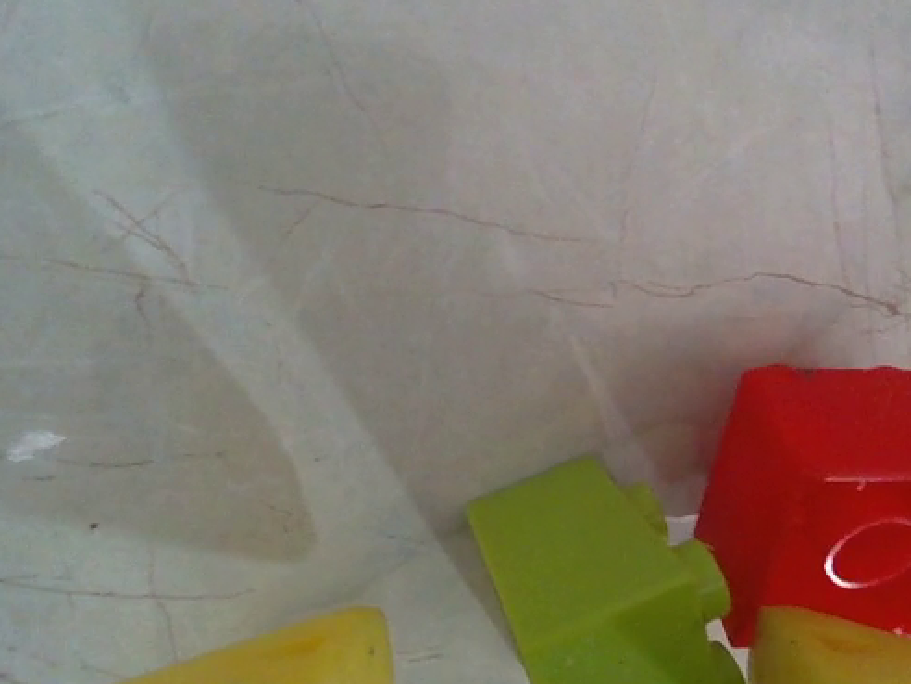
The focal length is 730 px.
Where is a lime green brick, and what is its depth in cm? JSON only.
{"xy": [602, 618], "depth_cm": 7.7}
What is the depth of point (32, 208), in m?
0.074
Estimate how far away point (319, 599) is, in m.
0.096
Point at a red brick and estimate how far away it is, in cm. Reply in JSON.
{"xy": [871, 497], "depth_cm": 8.0}
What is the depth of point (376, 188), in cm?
8.3
